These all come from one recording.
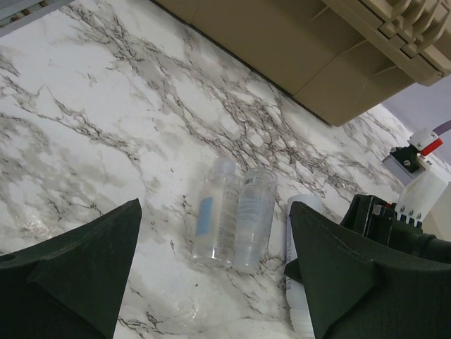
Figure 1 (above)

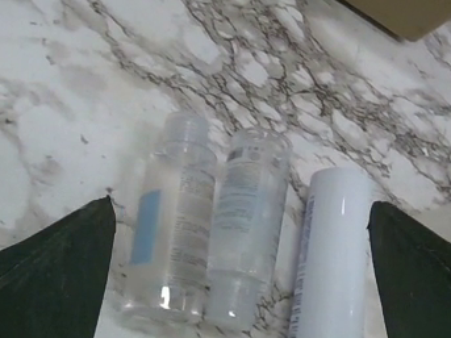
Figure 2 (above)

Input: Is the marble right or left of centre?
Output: Left
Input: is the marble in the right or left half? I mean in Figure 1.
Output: Left
